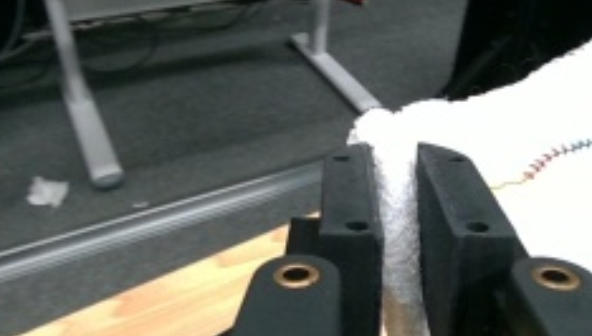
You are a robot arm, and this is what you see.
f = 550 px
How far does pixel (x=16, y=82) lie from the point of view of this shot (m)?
It's roughly 1.649 m from the lens.

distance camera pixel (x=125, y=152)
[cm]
I'd estimate 143.1 cm.

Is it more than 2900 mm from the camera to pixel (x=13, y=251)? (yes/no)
No

